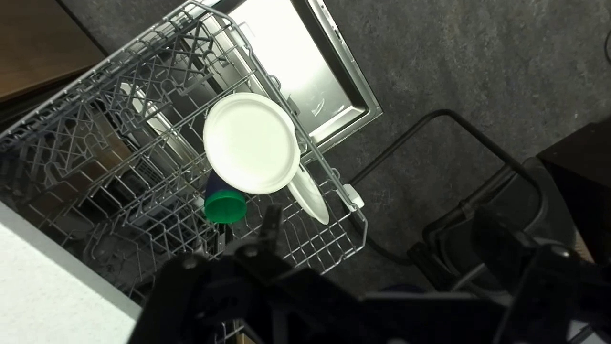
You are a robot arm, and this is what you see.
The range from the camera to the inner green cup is 670 millimetres.
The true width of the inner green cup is 77 millimetres.
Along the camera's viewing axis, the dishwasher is 676 millimetres out.
